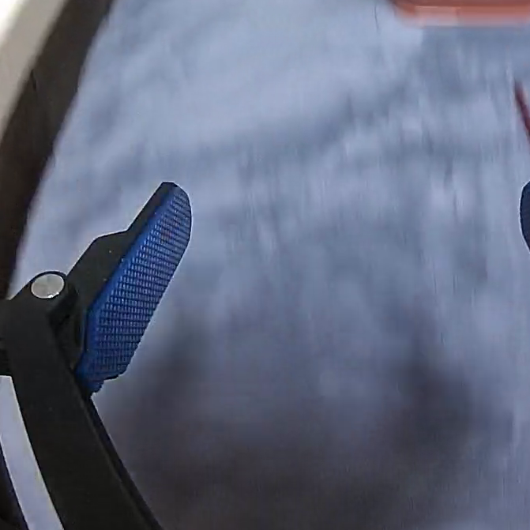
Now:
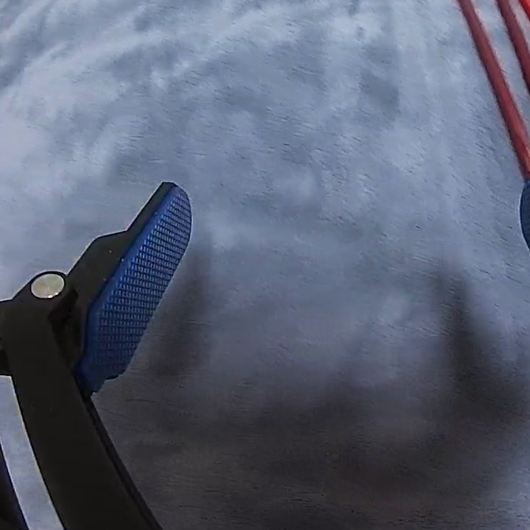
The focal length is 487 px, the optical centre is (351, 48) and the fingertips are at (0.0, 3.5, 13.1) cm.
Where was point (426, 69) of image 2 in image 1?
[510, 240]
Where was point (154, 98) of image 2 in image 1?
[265, 261]
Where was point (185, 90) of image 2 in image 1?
[294, 253]
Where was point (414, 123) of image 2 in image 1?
[499, 291]
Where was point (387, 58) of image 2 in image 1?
[478, 230]
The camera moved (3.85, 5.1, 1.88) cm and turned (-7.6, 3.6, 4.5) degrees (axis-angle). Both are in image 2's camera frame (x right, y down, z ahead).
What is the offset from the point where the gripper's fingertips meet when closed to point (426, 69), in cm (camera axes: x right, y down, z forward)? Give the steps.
In image 1: (510, 240)
Lens distortion: too large to triangulate
Depth ~ 21.8 cm
Right of the camera = (x - centre x) * depth / focal length = (426 - 351) * 21.8 / 487 = 3.4 cm
Down from the camera = (y - centre y) * depth / focal length = (69 - 48) * 21.8 / 487 = 0.9 cm
Offset = (right, down, depth) - fingertips = (3.4, 0.9, 21.8) - (0.0, 3.5, 13.1) = (3.4, -2.6, 8.7) cm
Between the fingers? no
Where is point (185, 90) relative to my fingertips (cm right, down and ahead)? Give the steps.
In image 1: (294, 253)
Lens distortion: too large to triangulate
Depth ~ 20.3 cm
Right of the camera ~ -7.2 cm
Down from the camera ~ 1.8 cm
Offset = (right, down, depth) - fingertips = (-7.2, 1.8, 20.3) - (0.0, 3.5, 13.1) = (-7.2, -1.7, 7.2) cm
Between the fingers? no
